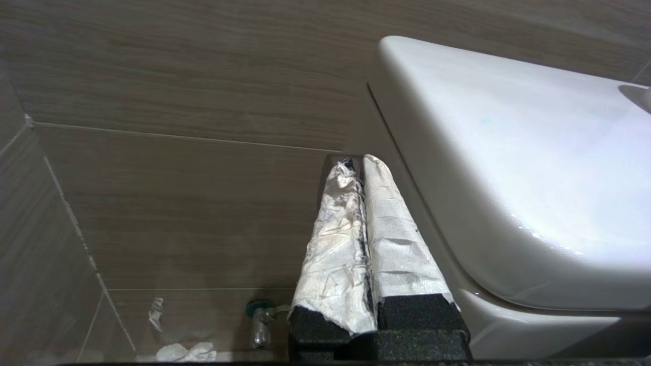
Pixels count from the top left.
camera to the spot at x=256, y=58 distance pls 0.308 m.
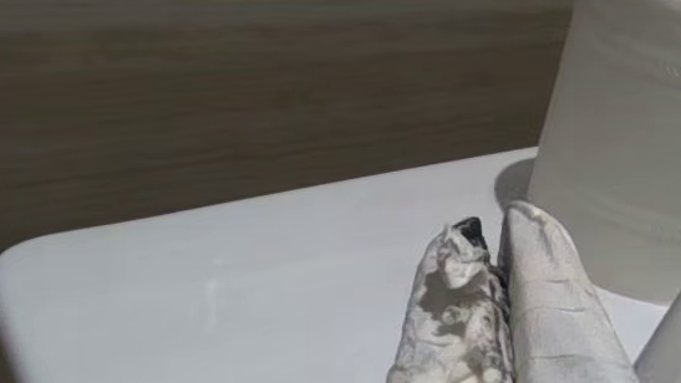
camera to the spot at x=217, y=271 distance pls 0.272 m.
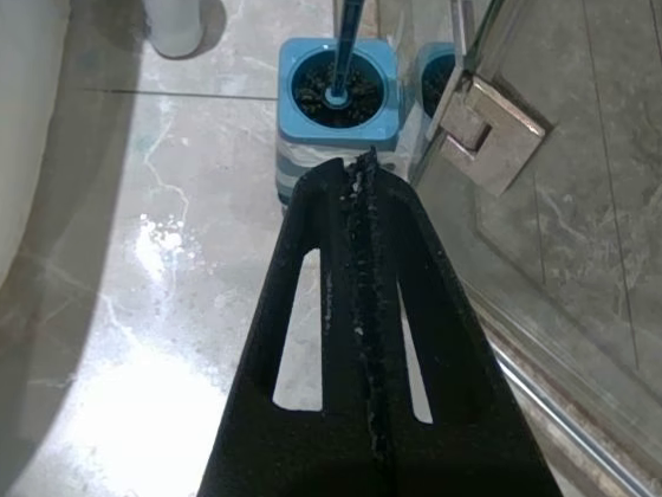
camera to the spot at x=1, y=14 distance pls 0.681 m.
